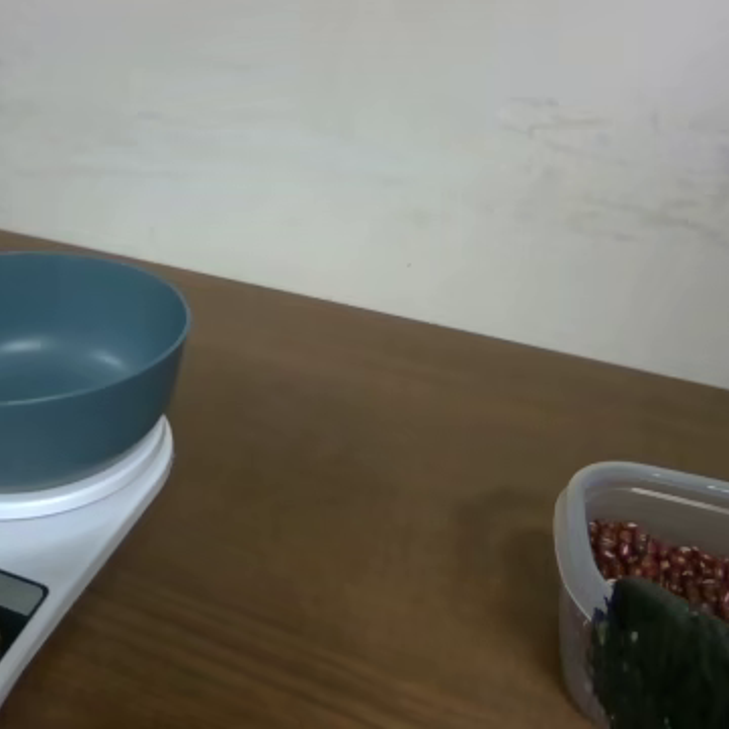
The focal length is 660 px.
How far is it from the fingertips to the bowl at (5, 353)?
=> Something like 13.7 in.
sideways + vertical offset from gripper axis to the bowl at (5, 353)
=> Move the gripper 6.9 in to the left and 3.4 in down.
